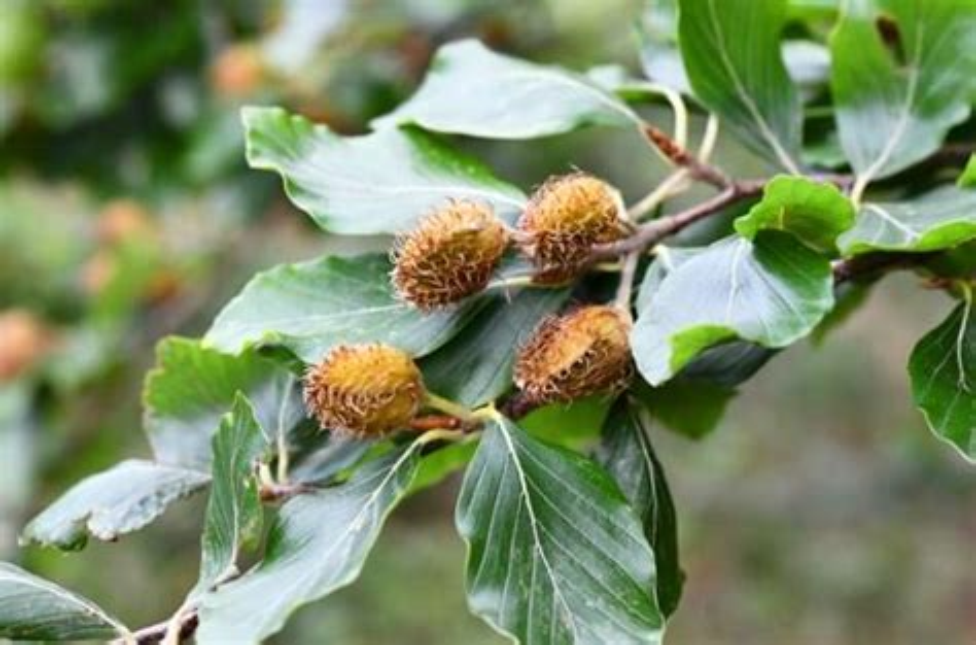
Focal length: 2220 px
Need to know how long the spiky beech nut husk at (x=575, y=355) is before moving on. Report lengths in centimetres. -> 2.3 cm.
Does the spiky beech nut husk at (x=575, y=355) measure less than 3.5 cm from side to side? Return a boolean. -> True
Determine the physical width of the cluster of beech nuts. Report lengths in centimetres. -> 4.1 cm.
